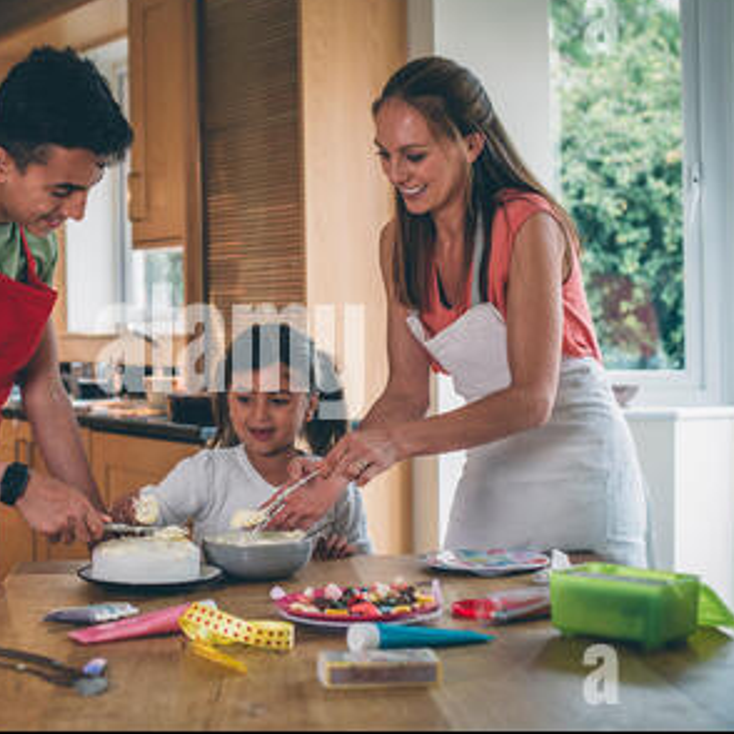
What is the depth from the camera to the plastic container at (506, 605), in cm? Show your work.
Edges: (451, 614), (549, 599)
Real span parallel to the image plane: about 11.4 cm
Span in the image = sqrt((549 - 451)^2 + (614 - 599)^2) = 99 px
Focal length: about 1130 px
Distance from the camera = focal length * real span / span in the image = 1130 * 11.4 / 99 = 130.1 cm
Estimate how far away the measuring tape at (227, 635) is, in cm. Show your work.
Edges: (178, 620), (293, 648)
Real span parallel to the image plane: about 12.0 cm
Span in the image = sqrt((293 - 178)^2 + (648 - 620)^2) = 118 px
Distance from the camera = focal length * real span / span in the image = 1130 * 12.0 / 118 = 114.9 cm
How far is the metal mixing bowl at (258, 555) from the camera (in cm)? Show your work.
Edges: (201, 548), (314, 550)
Real span parallel to the image plane: about 14.8 cm
Span in the image = sqrt((314 - 201)^2 + (550 - 548)^2) = 113 px
Distance from the camera = focal length * real span / span in the image = 1130 * 14.8 / 113 = 148.0 cm
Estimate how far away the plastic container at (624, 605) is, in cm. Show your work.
Edges: (549, 596), (698, 615)
Real span parallel to the image plane: about 15.4 cm
Span in the image = sqrt((698 - 549)^2 + (615 - 596)^2) = 150 px
Distance from the camera = focal length * real span / span in the image = 1130 * 15.4 / 150 = 116.0 cm
